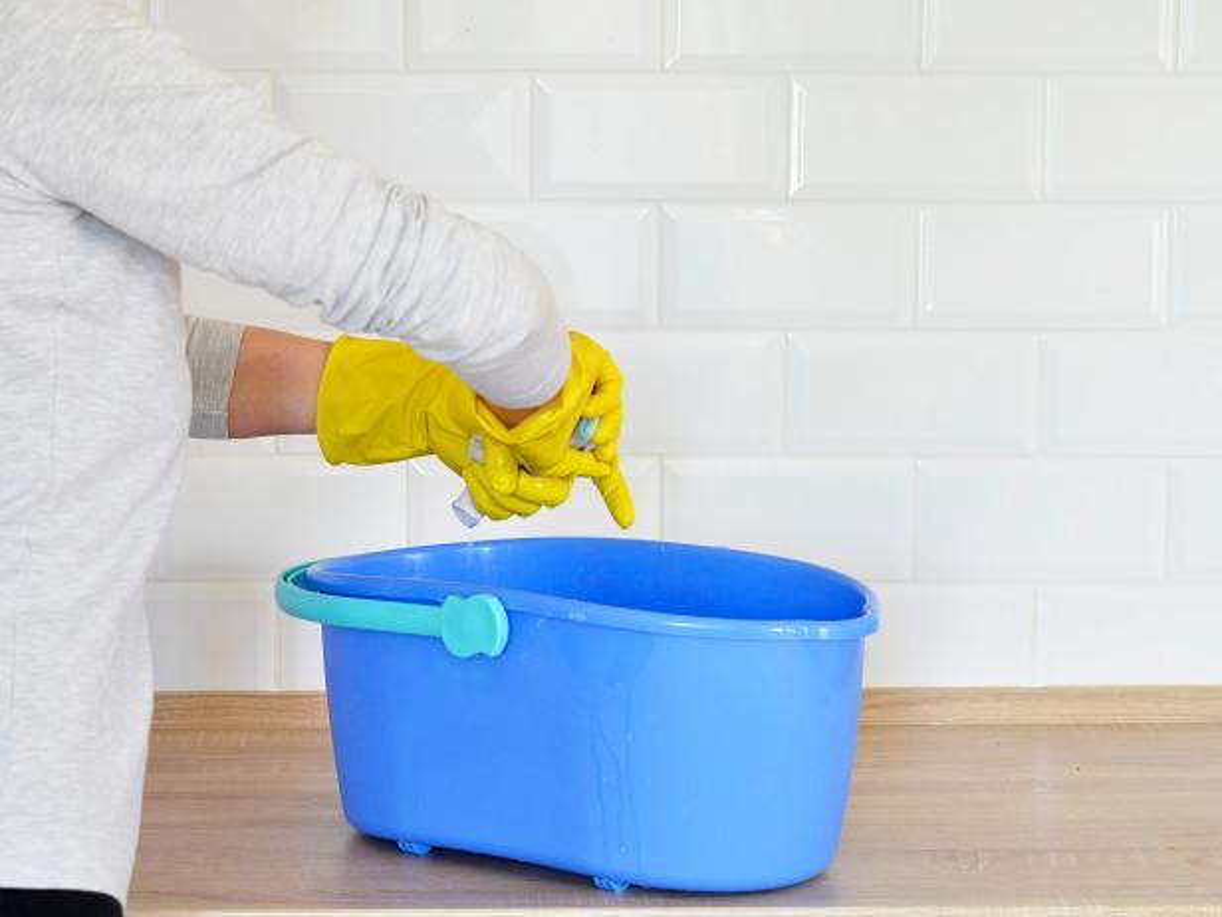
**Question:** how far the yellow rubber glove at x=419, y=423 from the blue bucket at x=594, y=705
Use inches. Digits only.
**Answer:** 9.2

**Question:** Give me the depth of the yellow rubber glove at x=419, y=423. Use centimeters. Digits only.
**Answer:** 172.9

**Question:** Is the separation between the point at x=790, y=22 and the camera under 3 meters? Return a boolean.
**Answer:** True

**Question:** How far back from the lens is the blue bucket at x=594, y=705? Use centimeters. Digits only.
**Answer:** 161.9

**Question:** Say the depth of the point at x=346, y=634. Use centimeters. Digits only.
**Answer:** 171.2

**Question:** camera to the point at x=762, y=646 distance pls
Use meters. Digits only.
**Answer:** 1.591

